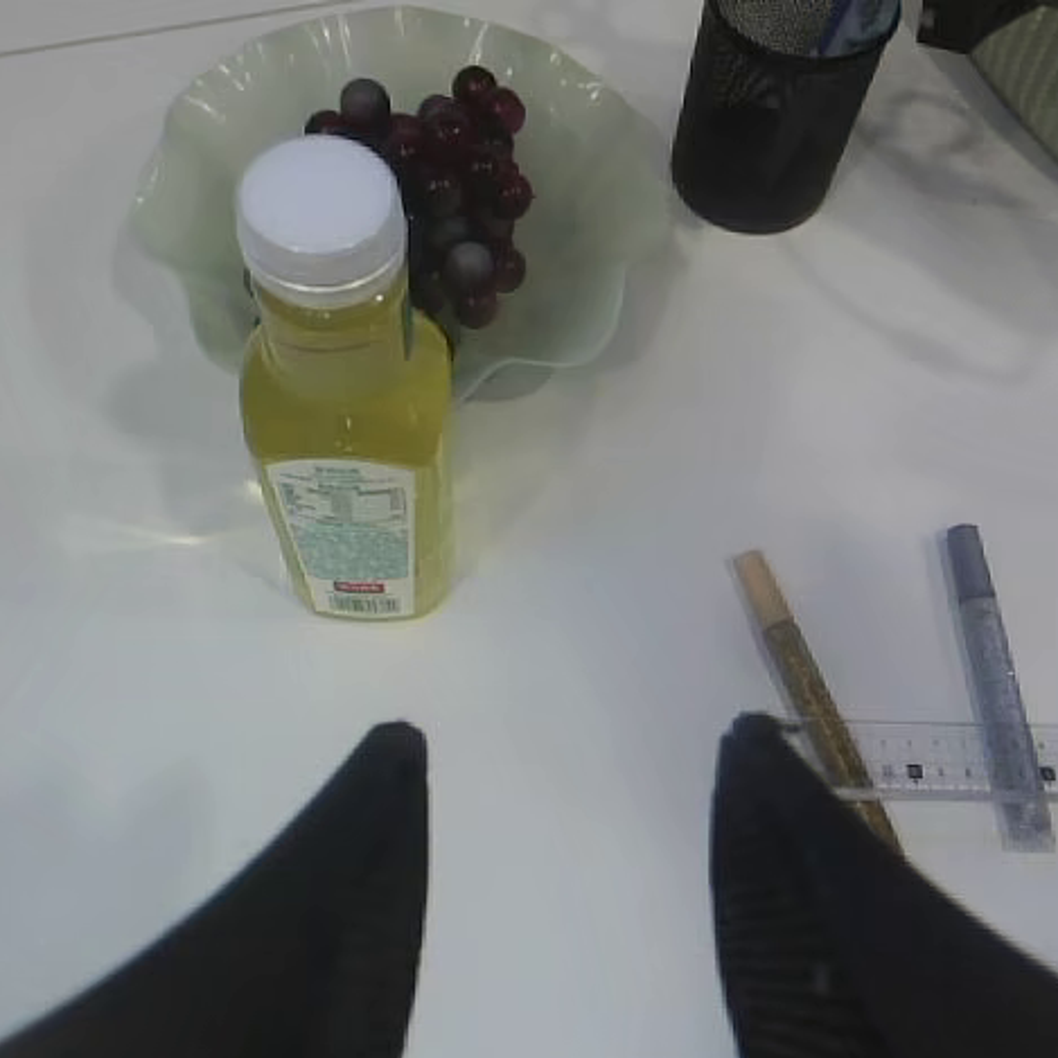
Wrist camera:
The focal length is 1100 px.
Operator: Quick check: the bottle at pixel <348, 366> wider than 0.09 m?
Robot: Nope.
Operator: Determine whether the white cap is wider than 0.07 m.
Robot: Nope.
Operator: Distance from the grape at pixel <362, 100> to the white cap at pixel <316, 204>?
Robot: ~0.178 m.
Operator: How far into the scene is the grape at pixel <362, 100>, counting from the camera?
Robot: ~0.422 m.
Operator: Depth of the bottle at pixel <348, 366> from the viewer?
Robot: ~0.299 m.
